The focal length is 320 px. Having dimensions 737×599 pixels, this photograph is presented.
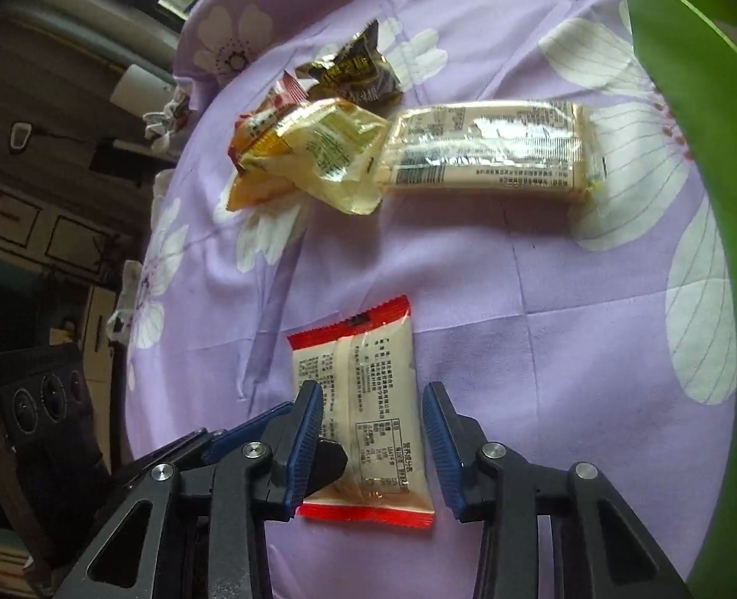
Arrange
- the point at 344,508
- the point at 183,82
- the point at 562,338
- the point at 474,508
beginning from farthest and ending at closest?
the point at 183,82, the point at 344,508, the point at 562,338, the point at 474,508

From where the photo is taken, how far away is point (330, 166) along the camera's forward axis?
158mm

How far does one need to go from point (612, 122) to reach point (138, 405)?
0.471m

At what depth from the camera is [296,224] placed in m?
0.202

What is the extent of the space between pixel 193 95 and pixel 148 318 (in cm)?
46.1

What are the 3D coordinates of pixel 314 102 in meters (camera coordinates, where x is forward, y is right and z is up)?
(0.172, -0.034, 0.125)

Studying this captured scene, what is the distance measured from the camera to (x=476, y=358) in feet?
0.374

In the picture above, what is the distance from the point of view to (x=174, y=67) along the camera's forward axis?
469mm

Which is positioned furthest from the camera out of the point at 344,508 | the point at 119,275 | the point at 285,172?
the point at 119,275

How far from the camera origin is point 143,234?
1874 millimetres

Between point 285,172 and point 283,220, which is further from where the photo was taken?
point 283,220

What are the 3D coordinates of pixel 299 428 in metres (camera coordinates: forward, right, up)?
(0.088, -0.021, -0.038)

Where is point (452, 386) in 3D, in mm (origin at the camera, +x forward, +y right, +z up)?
(116, 32, -33)

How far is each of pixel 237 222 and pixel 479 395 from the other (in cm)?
23.1

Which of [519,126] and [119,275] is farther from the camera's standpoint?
[119,275]

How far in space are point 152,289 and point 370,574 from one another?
0.384m

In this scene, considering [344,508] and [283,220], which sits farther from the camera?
[283,220]

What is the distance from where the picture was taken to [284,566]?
0.423 ft

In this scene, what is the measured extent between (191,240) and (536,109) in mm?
323

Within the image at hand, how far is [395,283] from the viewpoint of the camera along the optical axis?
14.4cm

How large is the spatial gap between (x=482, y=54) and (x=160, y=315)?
0.382 metres

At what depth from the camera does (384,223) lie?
160mm

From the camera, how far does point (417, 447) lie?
0.114 meters
